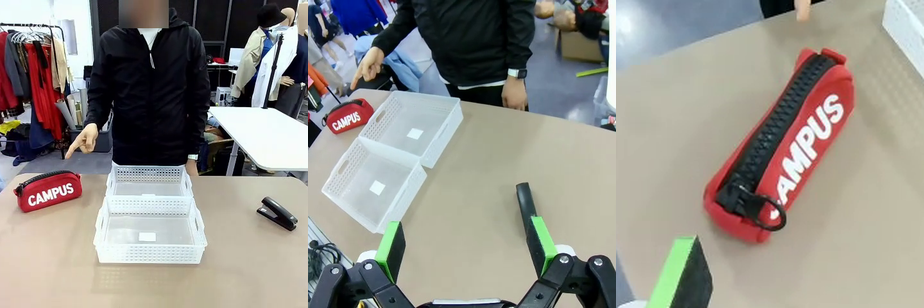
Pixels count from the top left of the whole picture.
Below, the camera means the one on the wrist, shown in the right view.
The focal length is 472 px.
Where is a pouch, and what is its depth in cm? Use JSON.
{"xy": [779, 147], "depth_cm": 42.8}
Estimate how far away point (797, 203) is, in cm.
49.8
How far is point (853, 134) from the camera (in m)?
0.551
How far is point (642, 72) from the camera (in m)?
0.561
